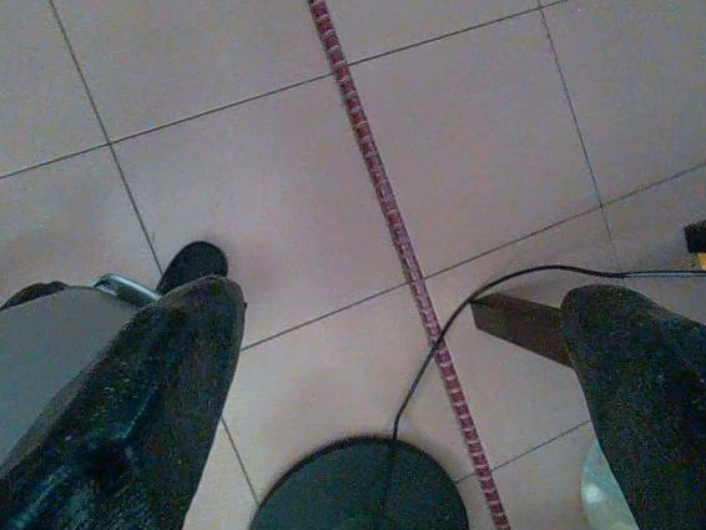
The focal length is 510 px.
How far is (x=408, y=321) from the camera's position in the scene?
704mm

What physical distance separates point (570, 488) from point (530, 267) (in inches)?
13.66

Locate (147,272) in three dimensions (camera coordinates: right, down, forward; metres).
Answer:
(-0.260, 0.009, 0.640)

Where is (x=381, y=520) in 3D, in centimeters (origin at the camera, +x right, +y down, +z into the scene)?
(3.8, 35.0, 68.7)

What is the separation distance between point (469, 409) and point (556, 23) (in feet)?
1.90

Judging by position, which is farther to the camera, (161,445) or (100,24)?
(100,24)

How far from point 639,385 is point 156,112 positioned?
2.156 ft

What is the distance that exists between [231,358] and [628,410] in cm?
6.9

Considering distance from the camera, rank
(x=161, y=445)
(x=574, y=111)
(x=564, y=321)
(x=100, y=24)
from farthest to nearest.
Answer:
(x=574, y=111), (x=100, y=24), (x=564, y=321), (x=161, y=445)

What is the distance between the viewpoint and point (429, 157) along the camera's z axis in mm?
699

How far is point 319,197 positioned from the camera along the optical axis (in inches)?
26.47

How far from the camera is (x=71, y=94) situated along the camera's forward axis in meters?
0.61

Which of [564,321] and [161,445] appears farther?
[564,321]

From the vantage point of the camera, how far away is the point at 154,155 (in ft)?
2.07

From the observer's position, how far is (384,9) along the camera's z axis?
67.8 centimetres

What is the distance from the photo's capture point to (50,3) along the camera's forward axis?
60.2cm

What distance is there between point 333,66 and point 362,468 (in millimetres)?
538

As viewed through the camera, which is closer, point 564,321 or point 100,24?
point 564,321

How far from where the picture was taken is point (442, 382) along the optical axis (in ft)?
2.34

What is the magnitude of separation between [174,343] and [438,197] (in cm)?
65.7

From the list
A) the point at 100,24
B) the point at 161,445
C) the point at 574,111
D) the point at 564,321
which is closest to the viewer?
the point at 161,445

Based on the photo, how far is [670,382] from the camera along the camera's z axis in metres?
0.07

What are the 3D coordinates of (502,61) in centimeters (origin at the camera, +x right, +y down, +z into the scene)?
(21.3, -29.0, 71.4)
